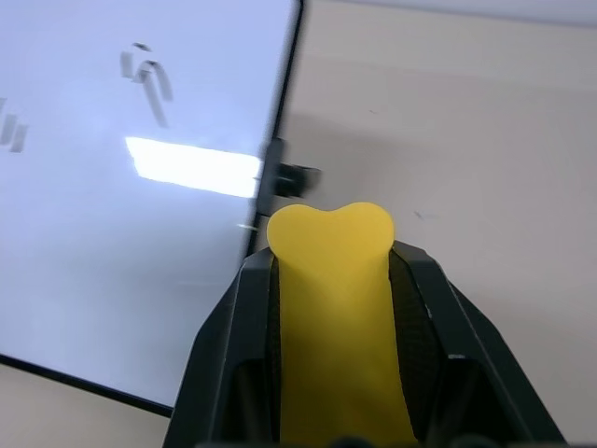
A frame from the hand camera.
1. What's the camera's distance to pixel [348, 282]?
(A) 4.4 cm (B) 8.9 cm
B
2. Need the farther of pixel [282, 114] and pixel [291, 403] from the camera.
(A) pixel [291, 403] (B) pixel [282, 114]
B
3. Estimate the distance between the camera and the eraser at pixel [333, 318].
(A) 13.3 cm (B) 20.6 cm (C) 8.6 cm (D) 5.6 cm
C
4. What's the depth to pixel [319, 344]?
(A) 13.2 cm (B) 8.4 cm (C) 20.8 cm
B
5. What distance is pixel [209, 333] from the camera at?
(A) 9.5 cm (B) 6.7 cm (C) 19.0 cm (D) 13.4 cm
B
